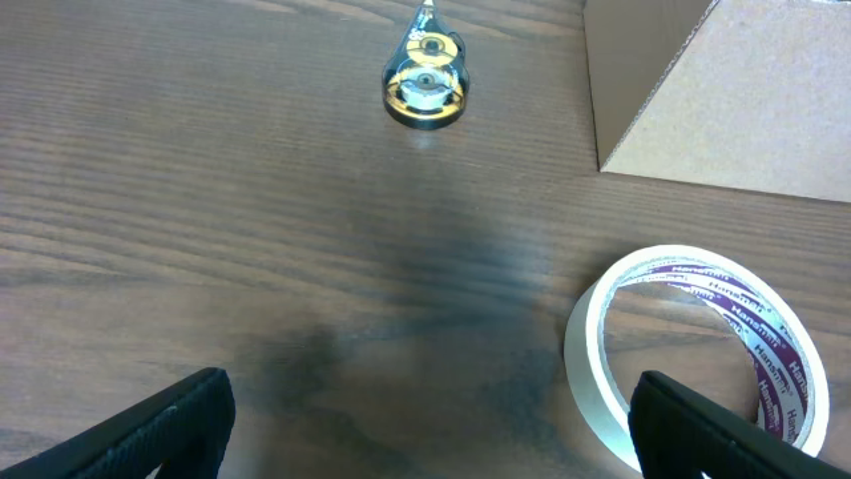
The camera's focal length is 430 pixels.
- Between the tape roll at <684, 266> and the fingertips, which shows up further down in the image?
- In the image, the fingertips appear further down.
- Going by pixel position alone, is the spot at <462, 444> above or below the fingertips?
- The spot at <462, 444> appears below the fingertips in the 2D image.
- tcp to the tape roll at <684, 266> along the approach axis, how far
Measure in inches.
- About 3.5 in, forward only.
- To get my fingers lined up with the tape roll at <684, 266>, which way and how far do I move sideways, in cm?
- Close to 10.9 cm to the right.
